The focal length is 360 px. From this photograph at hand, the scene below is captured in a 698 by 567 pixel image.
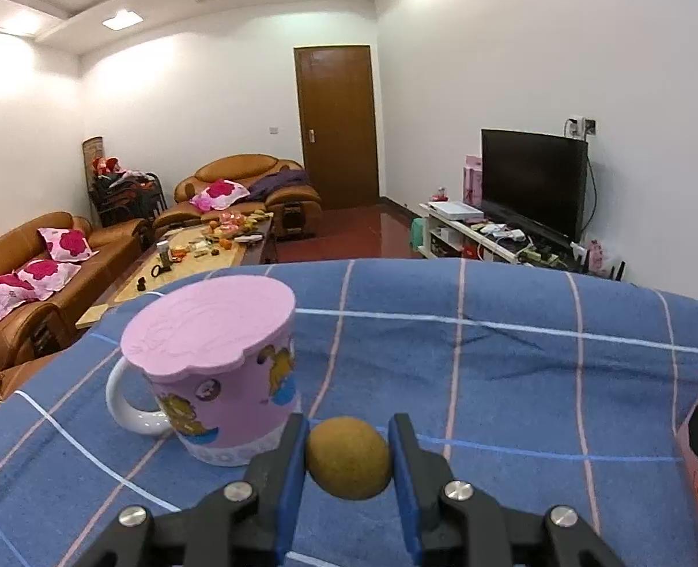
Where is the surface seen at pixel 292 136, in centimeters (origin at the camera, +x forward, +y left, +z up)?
(380.7, 63.8, 171.0)

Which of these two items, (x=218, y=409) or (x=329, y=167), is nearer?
(x=218, y=409)

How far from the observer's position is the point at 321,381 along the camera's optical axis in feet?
0.798

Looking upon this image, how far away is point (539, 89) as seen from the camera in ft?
4.766

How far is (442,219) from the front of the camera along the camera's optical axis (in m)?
1.997

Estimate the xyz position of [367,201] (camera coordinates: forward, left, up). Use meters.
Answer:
(4.322, -0.227, 1.026)

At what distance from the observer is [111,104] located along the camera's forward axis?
311.9 cm

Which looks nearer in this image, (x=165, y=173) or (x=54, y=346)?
(x=54, y=346)

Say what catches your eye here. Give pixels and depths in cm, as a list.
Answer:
- blue checked cloth [502, 368]: 21.8 cm
- round brownish-yellow fruit [349, 465]: 9.1 cm
- pink mug [217, 368]: 14.1 cm

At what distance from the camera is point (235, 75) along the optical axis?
11.141 ft

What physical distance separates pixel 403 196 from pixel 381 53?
183.0 centimetres

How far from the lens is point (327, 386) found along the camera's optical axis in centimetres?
23.9

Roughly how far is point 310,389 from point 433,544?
187 millimetres

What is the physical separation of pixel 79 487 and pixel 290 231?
3046 millimetres

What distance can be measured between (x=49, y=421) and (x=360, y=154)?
4.253 m

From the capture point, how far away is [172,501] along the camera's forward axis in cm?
15.1

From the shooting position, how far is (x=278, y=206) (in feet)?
9.893
